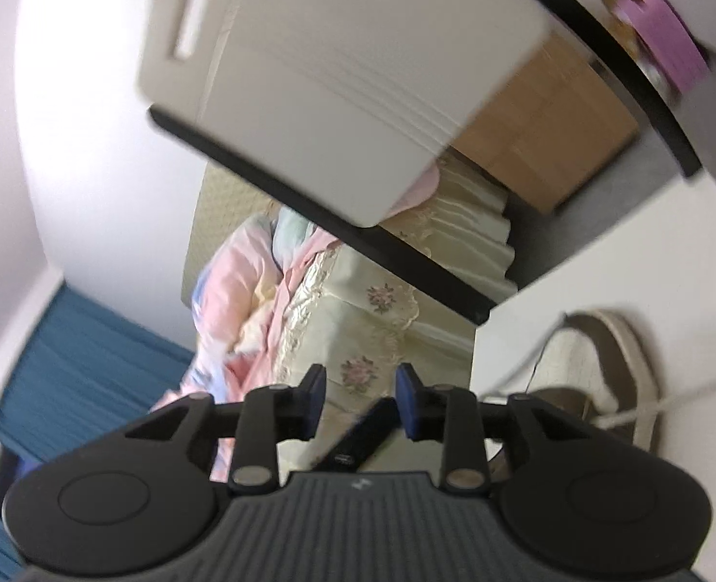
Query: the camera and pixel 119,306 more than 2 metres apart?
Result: yes
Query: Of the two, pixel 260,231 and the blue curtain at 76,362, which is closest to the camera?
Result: pixel 260,231
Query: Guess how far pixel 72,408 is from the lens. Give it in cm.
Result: roughly 212.0 centimetres
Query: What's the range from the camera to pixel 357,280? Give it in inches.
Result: roughly 24.7 inches
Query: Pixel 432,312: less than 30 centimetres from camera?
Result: no
